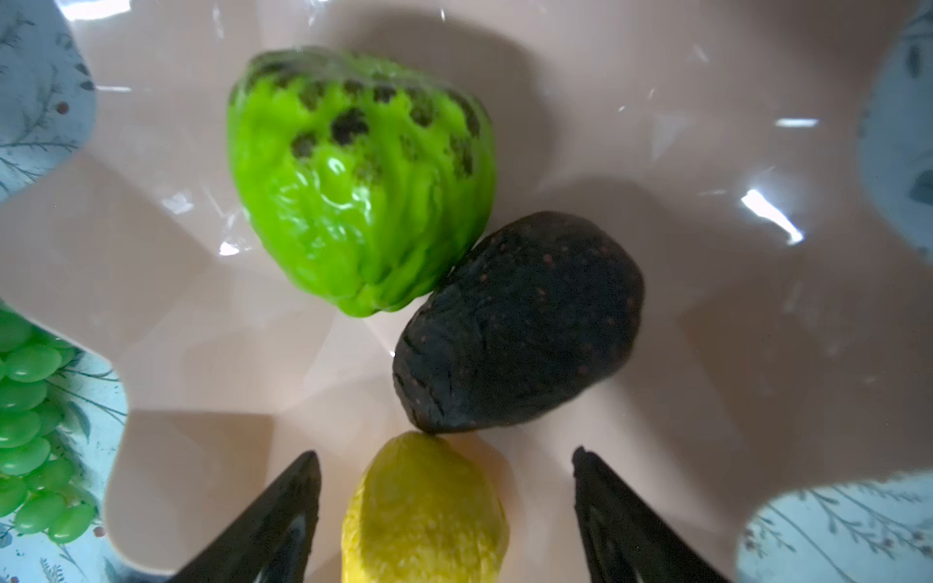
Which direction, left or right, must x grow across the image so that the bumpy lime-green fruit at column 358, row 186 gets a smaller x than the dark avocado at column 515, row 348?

right

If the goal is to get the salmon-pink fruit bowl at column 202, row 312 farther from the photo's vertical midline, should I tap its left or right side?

right

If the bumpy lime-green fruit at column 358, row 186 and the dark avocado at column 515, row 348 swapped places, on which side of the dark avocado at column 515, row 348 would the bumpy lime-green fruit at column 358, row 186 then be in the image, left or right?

right

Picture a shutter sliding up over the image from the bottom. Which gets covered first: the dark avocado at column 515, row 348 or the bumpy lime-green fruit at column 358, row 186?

the dark avocado

